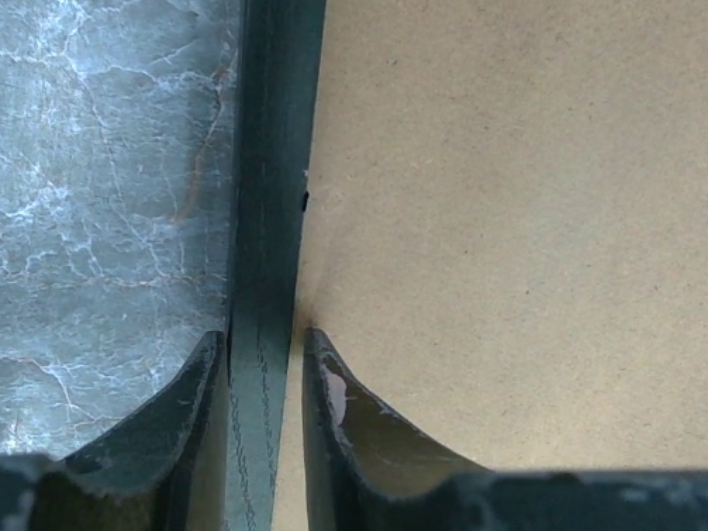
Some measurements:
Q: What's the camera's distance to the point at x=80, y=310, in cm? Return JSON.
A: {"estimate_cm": 14.3}
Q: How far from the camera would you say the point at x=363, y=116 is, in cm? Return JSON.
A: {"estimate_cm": 13.5}
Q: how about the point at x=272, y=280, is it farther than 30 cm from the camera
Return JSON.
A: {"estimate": false}
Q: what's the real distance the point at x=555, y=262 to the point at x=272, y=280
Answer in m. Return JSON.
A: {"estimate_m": 0.071}
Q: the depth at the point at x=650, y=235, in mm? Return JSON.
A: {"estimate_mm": 161}
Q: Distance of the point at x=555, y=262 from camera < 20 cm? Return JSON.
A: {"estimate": true}
